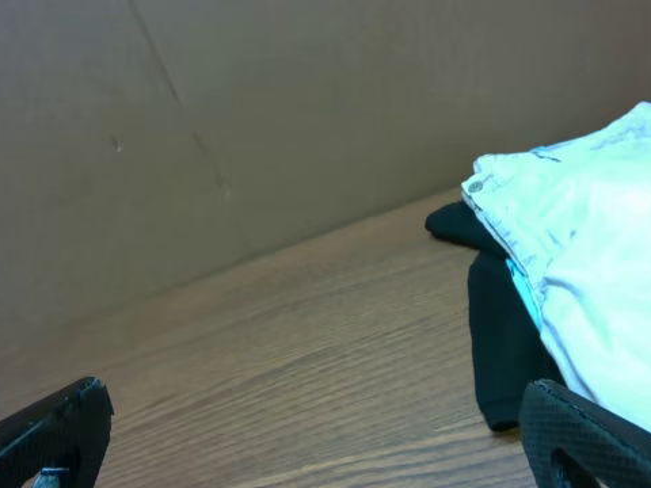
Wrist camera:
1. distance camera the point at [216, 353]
approx. 470 millimetres
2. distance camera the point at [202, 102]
approx. 541 millimetres
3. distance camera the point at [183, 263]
approx. 653 millimetres
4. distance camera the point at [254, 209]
approx. 620 millimetres
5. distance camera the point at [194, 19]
approx. 496 millimetres
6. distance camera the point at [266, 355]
approx. 434 millimetres
